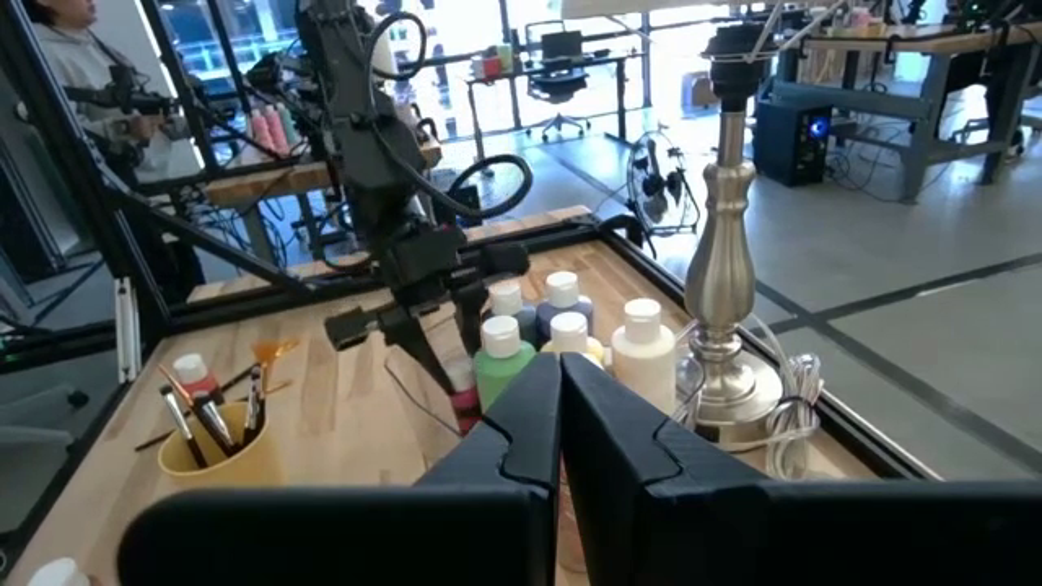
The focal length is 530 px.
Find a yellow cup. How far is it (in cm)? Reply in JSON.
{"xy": [251, 469], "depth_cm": 40.9}
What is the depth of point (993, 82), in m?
2.639
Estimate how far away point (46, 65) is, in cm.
63.5
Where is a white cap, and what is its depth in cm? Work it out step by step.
Pixel: (500, 332)
Edges: (500, 316), (500, 357)
Apparent span = 357 - 316 = 41 px
Physical span: about 3.0 cm
Distance = focal length * physical span / apparent span = 530 * 3.0 / 41 = 38.8 cm
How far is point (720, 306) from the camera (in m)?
0.455
